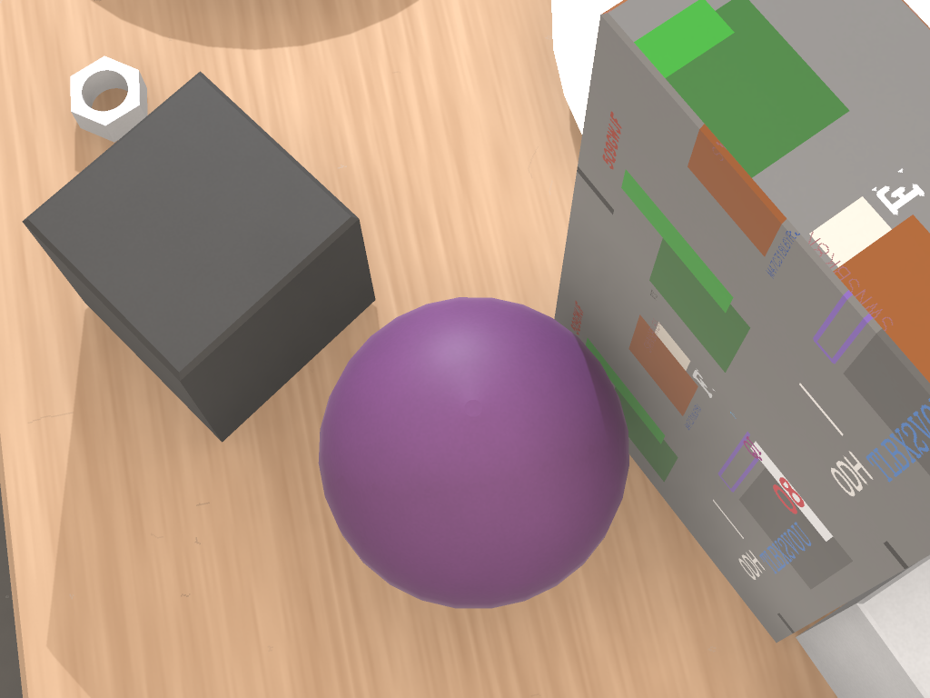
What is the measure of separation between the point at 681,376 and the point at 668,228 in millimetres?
51

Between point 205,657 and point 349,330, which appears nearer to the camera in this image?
point 205,657

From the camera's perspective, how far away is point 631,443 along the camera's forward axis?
1.144 ft

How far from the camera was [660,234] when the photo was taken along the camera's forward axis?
245 mm

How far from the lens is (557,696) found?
339 millimetres

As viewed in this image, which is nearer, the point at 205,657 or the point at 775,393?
the point at 775,393

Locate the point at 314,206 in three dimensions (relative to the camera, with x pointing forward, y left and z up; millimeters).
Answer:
(321, 35, 33)

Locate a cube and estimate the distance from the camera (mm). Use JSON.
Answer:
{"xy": [209, 254], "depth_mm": 317}

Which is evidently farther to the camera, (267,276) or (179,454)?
(179,454)

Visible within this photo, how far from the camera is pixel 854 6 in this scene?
0.21 metres

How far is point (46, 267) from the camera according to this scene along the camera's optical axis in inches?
14.84

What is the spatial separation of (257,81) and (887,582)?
22.3cm

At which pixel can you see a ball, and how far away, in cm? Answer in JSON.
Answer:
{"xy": [474, 453], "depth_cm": 28.5}

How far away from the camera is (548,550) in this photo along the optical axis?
29.5 cm

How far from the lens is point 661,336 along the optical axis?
0.913ft

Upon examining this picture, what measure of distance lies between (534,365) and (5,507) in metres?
0.15

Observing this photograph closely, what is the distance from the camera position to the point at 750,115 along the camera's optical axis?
0.20 meters

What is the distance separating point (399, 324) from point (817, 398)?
111 millimetres

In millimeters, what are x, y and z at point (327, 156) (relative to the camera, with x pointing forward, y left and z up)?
(387, 39, 54)
